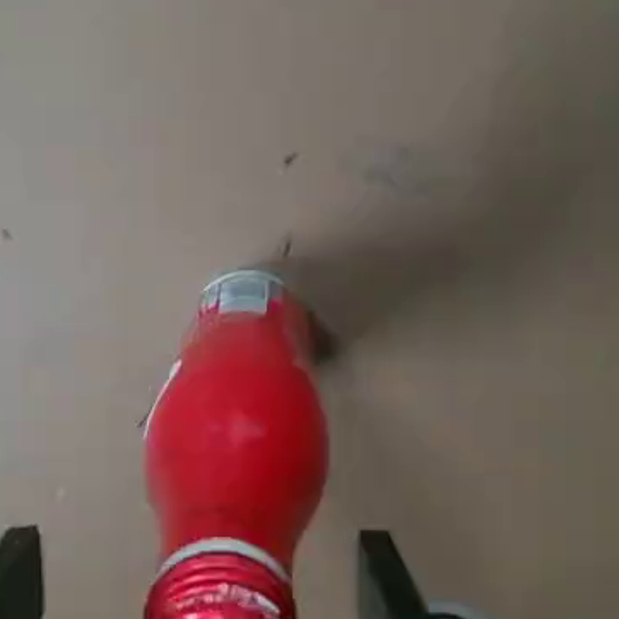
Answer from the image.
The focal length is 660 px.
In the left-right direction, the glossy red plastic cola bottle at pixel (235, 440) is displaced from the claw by 0.7 cm to the right.
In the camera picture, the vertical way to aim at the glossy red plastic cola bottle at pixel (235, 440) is up.
